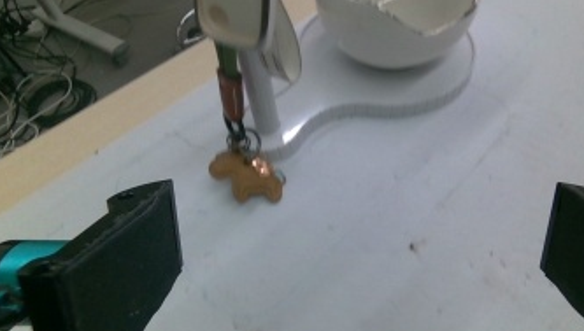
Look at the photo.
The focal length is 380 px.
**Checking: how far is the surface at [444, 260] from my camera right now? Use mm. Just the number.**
242

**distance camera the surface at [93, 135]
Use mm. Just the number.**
373

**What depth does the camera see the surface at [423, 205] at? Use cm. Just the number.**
26.8

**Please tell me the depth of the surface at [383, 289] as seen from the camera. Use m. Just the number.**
0.235

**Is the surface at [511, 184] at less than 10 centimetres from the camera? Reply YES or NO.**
NO

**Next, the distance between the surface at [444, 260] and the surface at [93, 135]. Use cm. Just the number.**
32.7

